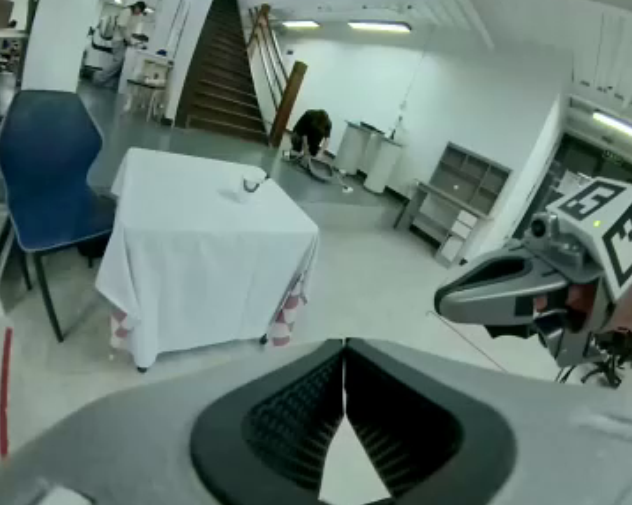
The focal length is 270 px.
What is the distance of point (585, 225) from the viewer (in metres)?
0.146

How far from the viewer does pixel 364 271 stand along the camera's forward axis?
2.249 m

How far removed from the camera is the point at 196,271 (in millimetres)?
792

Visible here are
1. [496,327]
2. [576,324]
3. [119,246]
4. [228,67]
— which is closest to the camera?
[576,324]

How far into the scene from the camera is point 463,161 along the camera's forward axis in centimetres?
286.6

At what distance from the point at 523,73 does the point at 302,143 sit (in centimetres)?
316.0

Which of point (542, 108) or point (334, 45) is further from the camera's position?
point (334, 45)

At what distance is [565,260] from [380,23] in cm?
422.2

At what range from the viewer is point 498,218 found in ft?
9.177

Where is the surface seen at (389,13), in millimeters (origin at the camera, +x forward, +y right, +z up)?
(3025, 1051, 3684)

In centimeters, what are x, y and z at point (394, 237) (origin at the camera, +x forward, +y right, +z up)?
(313.7, 95.0, 17.1)

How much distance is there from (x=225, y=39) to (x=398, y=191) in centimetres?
436.5

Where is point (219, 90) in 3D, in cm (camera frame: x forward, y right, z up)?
(357.3, -154.7, 242.4)

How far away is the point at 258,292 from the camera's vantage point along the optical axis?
1004 millimetres

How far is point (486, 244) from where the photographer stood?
10.216ft

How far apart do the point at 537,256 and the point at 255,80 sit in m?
5.301

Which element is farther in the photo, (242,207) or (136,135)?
(136,135)

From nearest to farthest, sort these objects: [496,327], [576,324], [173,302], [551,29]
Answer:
[576,324] < [496,327] < [173,302] < [551,29]

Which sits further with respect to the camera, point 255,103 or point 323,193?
point 255,103

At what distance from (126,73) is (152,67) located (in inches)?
45.18

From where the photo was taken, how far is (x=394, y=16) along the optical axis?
10.128ft

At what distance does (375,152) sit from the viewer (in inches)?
147.18

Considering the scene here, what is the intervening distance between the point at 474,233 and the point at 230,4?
715.8 cm
